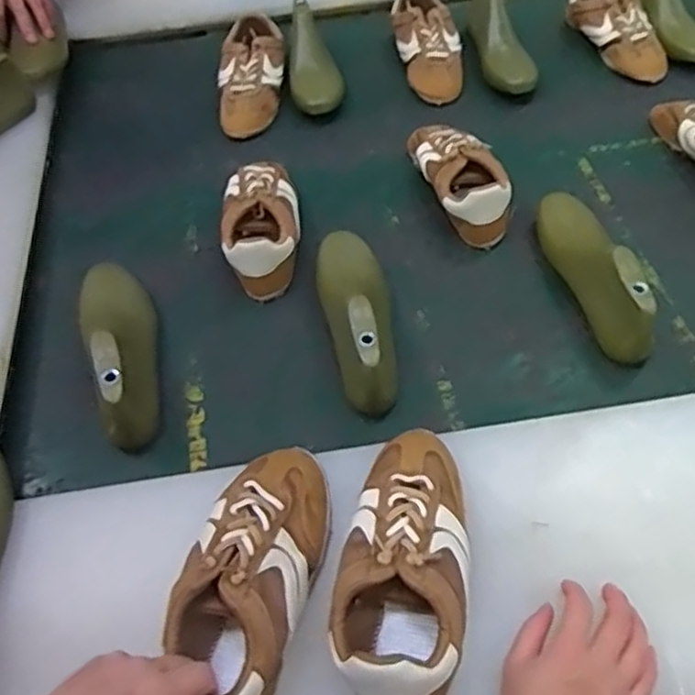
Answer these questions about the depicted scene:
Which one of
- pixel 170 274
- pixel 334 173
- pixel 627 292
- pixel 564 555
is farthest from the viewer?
pixel 334 173

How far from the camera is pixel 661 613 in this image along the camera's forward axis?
1.697 ft

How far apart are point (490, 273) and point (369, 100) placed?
15.02 inches

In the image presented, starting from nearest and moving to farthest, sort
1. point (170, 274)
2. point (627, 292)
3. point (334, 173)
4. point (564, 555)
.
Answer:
point (564, 555) < point (627, 292) < point (170, 274) < point (334, 173)

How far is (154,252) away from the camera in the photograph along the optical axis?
2.802 feet

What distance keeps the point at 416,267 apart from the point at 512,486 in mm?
328

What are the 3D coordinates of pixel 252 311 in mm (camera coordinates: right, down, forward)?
(-111, -42, 797)

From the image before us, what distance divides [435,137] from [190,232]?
1.122 feet

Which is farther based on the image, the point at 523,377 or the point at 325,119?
the point at 325,119

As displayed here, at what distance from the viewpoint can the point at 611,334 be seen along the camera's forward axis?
2.317 feet

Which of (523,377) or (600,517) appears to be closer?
(600,517)

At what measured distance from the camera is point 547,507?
57.7 cm

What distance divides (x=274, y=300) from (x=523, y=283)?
29.3cm

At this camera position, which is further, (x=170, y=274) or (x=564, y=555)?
(x=170, y=274)

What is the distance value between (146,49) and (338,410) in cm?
78.0

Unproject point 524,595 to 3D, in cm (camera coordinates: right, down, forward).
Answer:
(13.7, 19.2, 52.9)

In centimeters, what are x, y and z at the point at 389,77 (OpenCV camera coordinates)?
(6.5, -41.8, 105.7)

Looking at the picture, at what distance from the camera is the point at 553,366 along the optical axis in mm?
727

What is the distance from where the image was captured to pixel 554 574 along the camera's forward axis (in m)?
0.541

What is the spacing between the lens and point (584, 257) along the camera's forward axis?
0.715 m

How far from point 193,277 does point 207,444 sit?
236 millimetres

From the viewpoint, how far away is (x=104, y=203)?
892 mm

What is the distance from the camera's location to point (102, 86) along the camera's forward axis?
1071 millimetres
